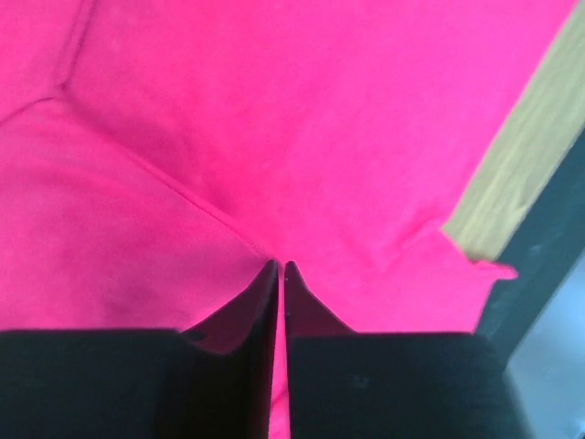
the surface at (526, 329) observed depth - 37.9 centimeters
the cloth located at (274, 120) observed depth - 18.0 centimeters
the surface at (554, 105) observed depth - 26.8 centimeters
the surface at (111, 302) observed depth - 17.5 centimeters
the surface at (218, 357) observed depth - 4.3 centimeters
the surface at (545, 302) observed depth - 37.4 centimeters
